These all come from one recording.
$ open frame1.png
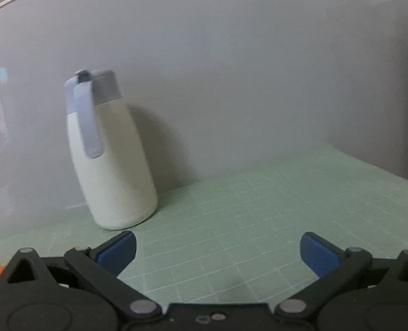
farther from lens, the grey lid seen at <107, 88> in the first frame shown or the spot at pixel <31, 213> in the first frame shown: spot at pixel <31, 213> in the first frame shown
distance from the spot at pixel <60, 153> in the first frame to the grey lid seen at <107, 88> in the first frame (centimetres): 20.8
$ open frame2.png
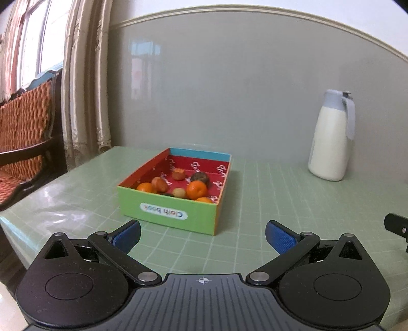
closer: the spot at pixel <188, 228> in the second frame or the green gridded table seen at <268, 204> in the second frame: spot at pixel <188, 228> in the second frame
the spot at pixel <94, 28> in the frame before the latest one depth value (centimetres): 42.5
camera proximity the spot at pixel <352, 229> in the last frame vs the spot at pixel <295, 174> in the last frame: spot at pixel <352, 229> in the last frame
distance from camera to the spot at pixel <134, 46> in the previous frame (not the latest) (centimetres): 45.3
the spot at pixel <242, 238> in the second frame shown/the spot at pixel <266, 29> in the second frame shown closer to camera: spot at pixel <242, 238> in the second frame shown
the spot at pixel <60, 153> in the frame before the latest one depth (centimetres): 47.2
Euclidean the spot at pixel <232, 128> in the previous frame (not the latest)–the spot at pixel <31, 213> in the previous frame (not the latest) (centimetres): 50.1
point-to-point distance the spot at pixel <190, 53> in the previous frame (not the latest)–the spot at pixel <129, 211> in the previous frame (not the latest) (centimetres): 32.5
